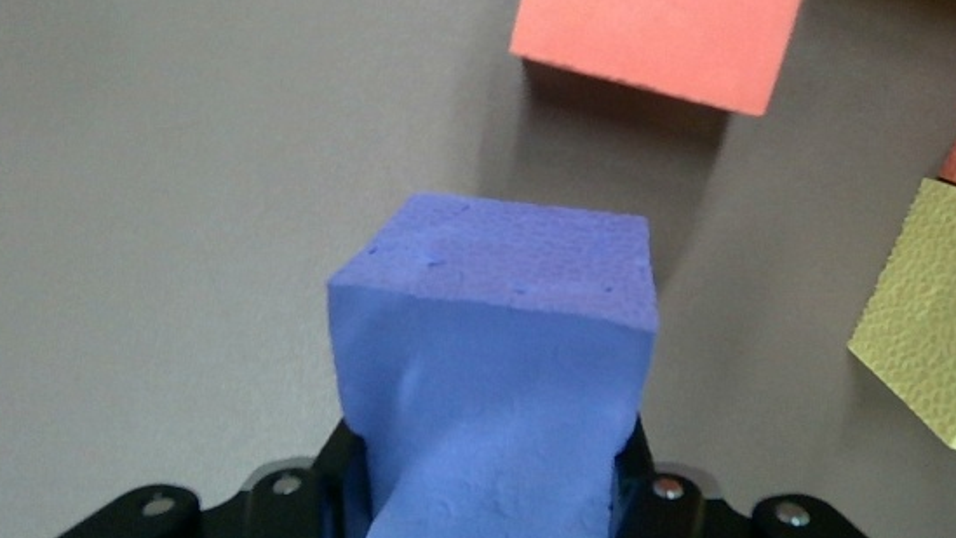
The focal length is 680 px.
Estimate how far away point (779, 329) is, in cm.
21.8
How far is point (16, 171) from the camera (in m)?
0.22
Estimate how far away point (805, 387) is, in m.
0.22
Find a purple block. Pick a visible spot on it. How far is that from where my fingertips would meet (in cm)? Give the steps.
Where the fingertips would meet: at (494, 450), depth ≈ 16.4 cm
Purple block: at (493, 322), depth ≈ 12.1 cm
Ahead = object depth − fingertip depth = 12.1 − 16.4 = -4.3 cm
Right of the fingertips ≈ 0.3 cm
Down from the fingertips ≈ -3.9 cm
Straight-line distance = √(ahead² + right² + down²) = √((-4.3)² + 0.3² + (-3.9)²) = 5.8 cm
